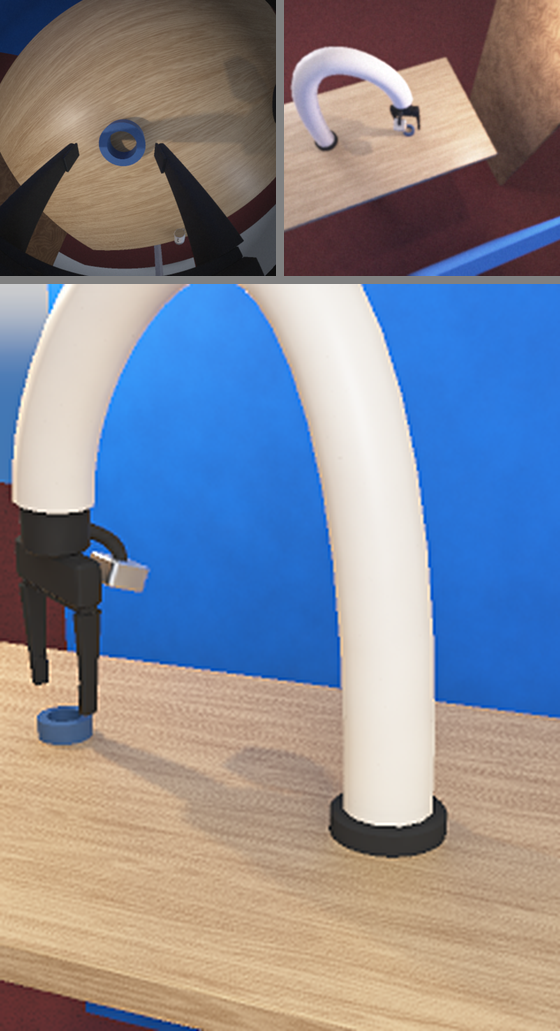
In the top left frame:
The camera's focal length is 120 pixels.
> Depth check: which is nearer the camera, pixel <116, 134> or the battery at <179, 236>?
Pixel <116, 134>
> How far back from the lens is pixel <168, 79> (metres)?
Around 0.122m
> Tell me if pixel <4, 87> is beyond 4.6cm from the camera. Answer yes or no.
Yes
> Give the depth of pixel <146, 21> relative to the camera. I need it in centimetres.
Around 9.7cm
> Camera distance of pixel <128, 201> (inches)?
Around 7.0in
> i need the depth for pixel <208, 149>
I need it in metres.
Around 0.150m
